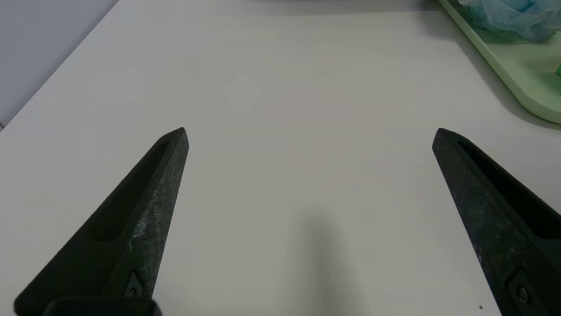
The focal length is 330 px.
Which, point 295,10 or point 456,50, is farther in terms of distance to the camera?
point 295,10

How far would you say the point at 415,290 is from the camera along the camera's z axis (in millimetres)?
174

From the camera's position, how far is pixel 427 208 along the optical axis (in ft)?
0.678

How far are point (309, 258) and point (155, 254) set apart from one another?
0.382 ft

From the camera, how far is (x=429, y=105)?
27.3 cm

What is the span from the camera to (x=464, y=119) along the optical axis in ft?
0.851

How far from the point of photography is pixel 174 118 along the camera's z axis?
0.276m

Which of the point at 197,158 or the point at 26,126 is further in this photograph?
the point at 26,126

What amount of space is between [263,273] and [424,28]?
1.056 feet

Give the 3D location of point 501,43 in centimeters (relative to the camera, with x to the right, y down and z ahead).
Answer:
(22.5, -11.6, 32.7)

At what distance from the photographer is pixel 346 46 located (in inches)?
13.46

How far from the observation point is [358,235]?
19.6 cm

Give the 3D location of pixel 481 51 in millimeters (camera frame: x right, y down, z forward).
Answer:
(197, -104, 316)

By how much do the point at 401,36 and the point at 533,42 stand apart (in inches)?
5.00

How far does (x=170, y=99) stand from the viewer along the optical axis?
0.967ft

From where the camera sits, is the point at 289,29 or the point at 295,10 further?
the point at 295,10

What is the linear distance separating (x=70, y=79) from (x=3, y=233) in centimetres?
17.4
